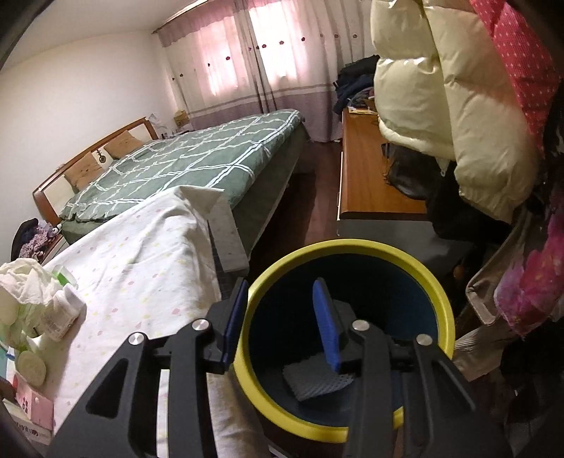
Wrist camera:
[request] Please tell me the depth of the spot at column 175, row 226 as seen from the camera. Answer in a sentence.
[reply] The distance between the lens and the spot at column 175, row 226 is 29.5 cm.
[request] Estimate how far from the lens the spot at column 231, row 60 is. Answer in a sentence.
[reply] Measured from the camera, the spot at column 231, row 60 is 220.8 cm away.
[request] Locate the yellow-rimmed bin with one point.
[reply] column 338, row 246
